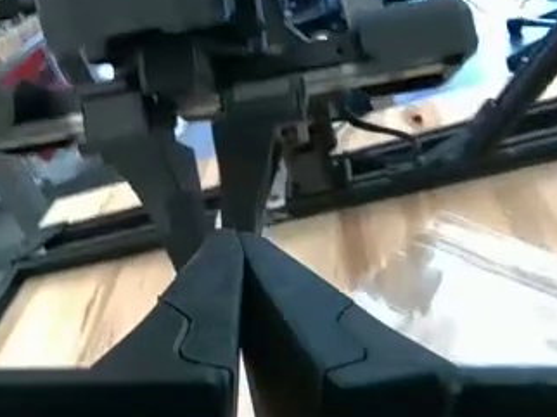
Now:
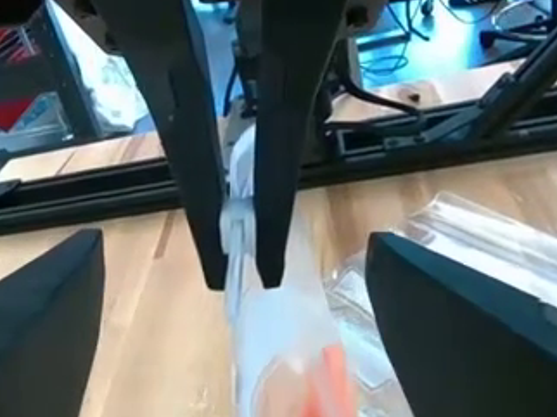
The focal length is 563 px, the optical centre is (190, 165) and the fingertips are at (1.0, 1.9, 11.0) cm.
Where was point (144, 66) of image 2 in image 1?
[148, 195]
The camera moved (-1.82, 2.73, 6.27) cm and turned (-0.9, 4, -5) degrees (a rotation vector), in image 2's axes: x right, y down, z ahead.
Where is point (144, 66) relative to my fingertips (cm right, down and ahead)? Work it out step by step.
Match in image 1: (148, 195)
Lens distortion: small
Corrected for the turn = (148, 195) rotated by (0.9, -4, 5) degrees = (106, 181)
Parallax in y = 181 − 66 = 115 px
Pixels from centre = 181 − 165 = 16 px
Depth = (focal length × move down − pixels from centre × move ahead) / parallax = (563 × 2.73 − 16 × 6.27) / 115 = (1536.99 − 100.32) / 115 = 1436.67 / 115 = 12.5 cm
Right of the camera = (x − centre x) × depth / focal length = (144 − 190) × 12.5 / 563 = -1.0 cm
Down from the camera = (y − centre y) × depth / focal length = (66 − 165) × 12.5 / 563 = -2.2 cm
Offset = (right, down, depth) − fingertips = (-1.0, -2.2, 12.5) − (1.0, 1.9, 11.0) = (-2.0, -4.1, 1.5) cm
Would the fingertips close on that exact spot? no
